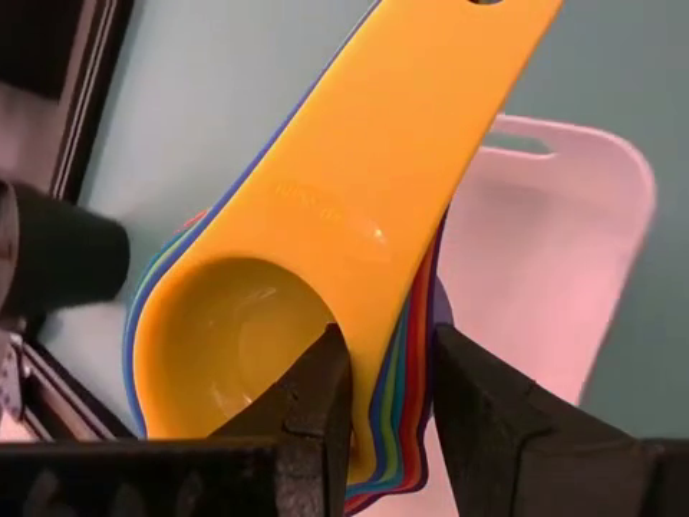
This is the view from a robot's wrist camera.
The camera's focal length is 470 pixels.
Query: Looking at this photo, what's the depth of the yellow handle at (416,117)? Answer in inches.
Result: 3.5 inches, roughly.
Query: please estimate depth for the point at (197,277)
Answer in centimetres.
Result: 10.0 centimetres, roughly.
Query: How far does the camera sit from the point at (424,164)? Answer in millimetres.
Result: The camera is 89 millimetres from the point at (424,164).
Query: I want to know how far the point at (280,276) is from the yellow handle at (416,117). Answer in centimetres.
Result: Best guess: 4.5 centimetres.
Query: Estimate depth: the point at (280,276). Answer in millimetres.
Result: Estimated at 106 millimetres.
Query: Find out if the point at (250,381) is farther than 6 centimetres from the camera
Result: Yes.
